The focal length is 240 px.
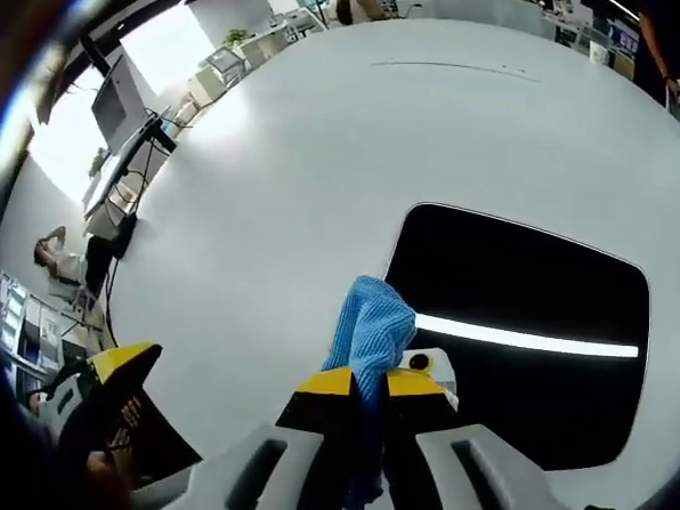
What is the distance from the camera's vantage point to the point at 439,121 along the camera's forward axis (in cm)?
21.1

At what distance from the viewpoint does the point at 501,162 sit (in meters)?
0.168

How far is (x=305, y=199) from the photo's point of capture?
0.688ft

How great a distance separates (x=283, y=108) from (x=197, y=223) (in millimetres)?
218

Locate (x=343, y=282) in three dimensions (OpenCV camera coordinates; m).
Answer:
(0.003, 0.019, 0.164)

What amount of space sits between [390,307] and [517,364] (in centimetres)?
8.8

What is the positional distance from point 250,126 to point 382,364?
1.257 ft

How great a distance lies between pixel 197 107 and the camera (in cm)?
320.5

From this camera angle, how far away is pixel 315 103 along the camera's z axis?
0.979 ft

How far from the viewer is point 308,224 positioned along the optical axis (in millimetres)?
196

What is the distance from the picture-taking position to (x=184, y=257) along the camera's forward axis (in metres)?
0.235

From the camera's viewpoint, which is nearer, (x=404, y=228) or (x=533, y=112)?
(x=404, y=228)

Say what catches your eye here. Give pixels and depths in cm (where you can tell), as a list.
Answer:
- white desk (320, 132): 25.4 cm
- cloth (371, 338): 10.2 cm
- mirror (513, 315)

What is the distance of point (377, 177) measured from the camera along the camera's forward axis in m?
0.197

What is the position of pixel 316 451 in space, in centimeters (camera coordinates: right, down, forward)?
(-0.7, 5.3, 4.9)

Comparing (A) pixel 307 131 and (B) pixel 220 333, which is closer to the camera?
(B) pixel 220 333

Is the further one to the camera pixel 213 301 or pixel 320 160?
pixel 320 160

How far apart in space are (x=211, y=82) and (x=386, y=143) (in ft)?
13.636
